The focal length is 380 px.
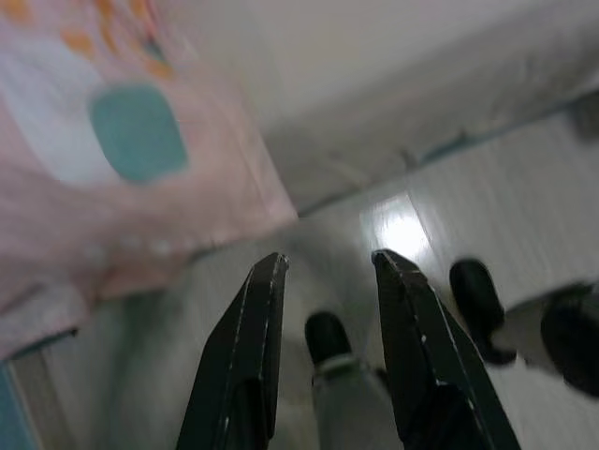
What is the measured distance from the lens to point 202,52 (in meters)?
0.280

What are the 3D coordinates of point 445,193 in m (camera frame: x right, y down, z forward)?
(0.270, -0.045, 0.714)

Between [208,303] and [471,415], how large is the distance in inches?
27.12

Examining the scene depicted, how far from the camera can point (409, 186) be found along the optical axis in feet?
2.353

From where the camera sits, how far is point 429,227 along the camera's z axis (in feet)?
2.319

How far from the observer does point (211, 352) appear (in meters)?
0.073

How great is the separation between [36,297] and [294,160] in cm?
23.9

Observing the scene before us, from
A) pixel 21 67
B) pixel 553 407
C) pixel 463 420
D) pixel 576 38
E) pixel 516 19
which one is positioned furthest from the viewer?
pixel 553 407

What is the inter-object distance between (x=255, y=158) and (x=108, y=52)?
0.311 ft

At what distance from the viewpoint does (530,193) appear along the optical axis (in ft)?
2.338

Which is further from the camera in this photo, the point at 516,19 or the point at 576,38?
the point at 576,38

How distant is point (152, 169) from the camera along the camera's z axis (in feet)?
0.675

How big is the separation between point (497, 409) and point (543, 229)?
76.4cm

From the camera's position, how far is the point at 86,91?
186 mm

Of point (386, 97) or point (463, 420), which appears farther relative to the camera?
point (386, 97)

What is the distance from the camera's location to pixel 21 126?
0.181 m

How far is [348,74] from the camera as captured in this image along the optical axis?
0.278 meters

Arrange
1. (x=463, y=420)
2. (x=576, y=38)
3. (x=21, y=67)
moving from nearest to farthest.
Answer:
(x=463, y=420)
(x=21, y=67)
(x=576, y=38)

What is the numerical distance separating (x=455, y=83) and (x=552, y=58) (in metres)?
0.102

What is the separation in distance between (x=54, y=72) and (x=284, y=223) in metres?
0.147

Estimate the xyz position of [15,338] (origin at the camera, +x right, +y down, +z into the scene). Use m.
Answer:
(-0.248, 0.106, 0.327)

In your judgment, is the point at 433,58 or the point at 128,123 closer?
the point at 128,123

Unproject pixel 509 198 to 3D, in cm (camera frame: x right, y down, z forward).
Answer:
(38.9, -3.5, 71.2)
